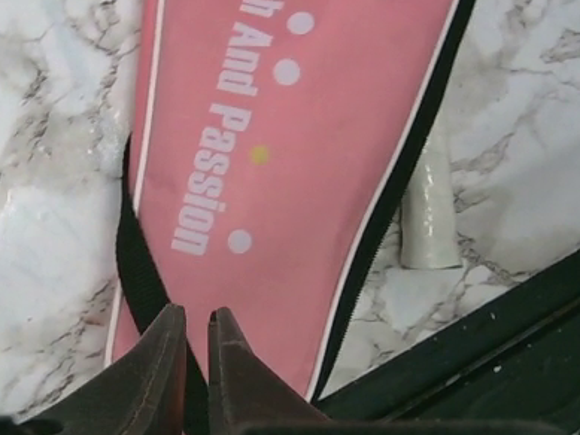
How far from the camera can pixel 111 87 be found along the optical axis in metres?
0.278

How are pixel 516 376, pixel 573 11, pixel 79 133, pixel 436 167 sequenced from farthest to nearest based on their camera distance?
1. pixel 573 11
2. pixel 516 376
3. pixel 436 167
4. pixel 79 133

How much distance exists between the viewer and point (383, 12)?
0.283 metres

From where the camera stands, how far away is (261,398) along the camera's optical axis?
0.086 m

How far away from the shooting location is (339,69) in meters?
0.273

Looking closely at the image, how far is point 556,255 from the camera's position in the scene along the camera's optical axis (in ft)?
1.207

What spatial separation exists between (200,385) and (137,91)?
138mm

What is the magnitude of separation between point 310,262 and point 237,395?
0.617ft

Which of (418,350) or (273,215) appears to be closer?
(273,215)

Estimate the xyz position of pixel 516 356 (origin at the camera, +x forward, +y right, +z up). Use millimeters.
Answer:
(357, 133, -83)

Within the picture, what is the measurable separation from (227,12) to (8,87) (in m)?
0.107

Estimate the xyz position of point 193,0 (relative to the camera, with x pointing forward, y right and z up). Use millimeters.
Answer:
(269, -45, 99)

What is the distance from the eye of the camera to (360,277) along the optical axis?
0.926 feet

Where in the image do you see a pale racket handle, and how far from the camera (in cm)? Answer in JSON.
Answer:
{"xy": [431, 215], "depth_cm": 31.0}

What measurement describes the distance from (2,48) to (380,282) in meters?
0.225

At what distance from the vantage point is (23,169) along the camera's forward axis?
261 millimetres

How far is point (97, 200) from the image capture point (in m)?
0.272

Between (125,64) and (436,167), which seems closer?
(125,64)
